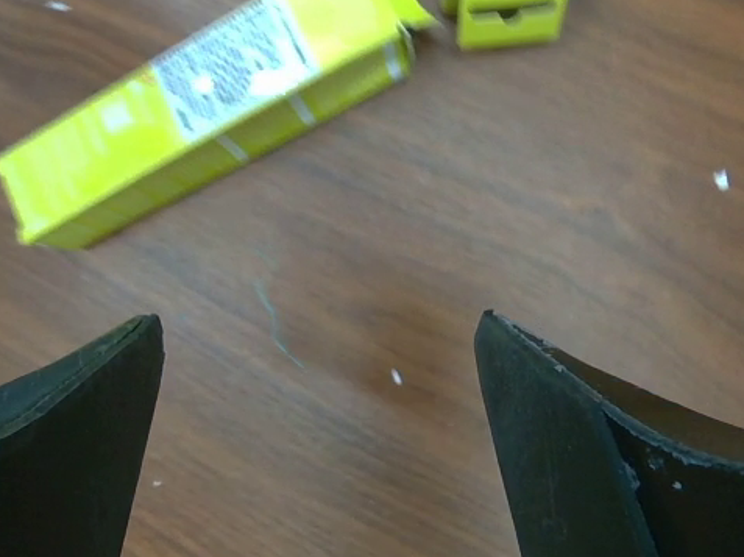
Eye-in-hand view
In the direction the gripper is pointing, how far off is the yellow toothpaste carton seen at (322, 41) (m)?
0.109 meters

